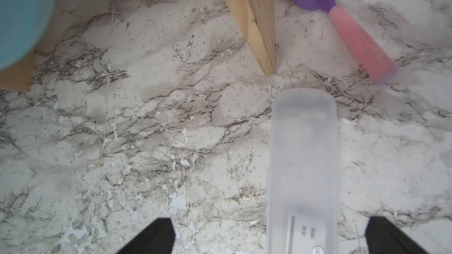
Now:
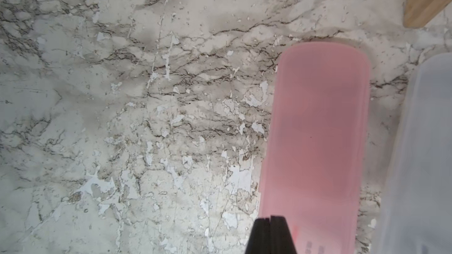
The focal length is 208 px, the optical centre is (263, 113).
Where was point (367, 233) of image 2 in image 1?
[265, 217]
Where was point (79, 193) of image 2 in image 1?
[59, 245]
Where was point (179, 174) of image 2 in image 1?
[134, 210]
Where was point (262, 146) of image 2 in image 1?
[189, 174]
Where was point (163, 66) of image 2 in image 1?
[112, 132]
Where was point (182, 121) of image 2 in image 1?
[131, 170]
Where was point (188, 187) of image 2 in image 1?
[142, 218]
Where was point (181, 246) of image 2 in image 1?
out of view
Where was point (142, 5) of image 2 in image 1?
[90, 90]
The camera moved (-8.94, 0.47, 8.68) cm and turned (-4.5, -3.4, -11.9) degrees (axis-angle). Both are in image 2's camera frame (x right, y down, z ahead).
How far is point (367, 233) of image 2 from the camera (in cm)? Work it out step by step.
Same point in image 1: (265, 217)
Lens distortion: small, but non-square pixels can throw off triangulation
Depth ≈ 17.0 cm
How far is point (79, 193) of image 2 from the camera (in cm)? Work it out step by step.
Same point in image 1: (59, 245)
Lens distortion: small, but non-square pixels can throw off triangulation
Depth ≈ 22.5 cm
